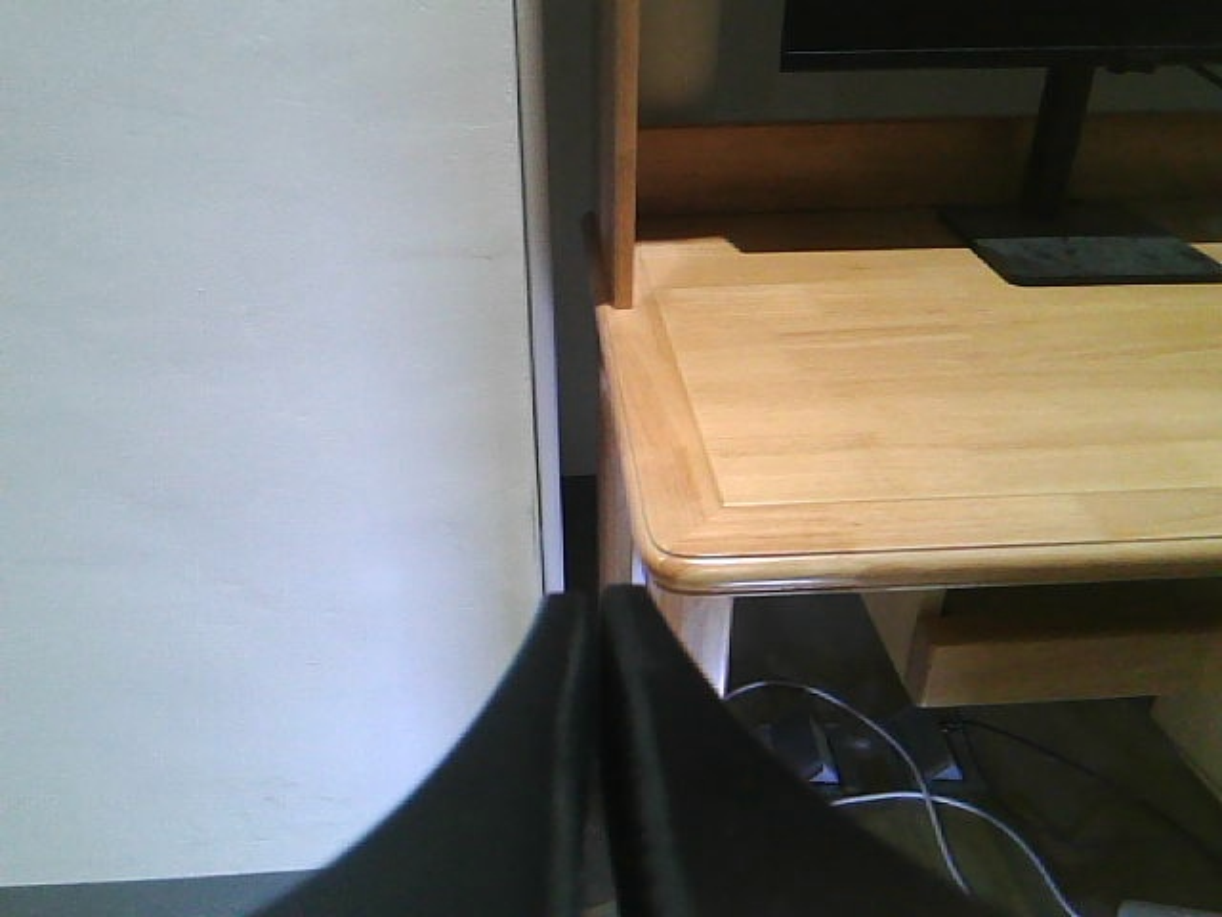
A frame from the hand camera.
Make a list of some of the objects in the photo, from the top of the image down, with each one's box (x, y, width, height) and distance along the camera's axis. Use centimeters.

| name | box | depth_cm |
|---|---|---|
| black computer monitor | [781, 0, 441, 285] | 80.4 |
| white partition panel | [0, 0, 542, 885] | 77.2 |

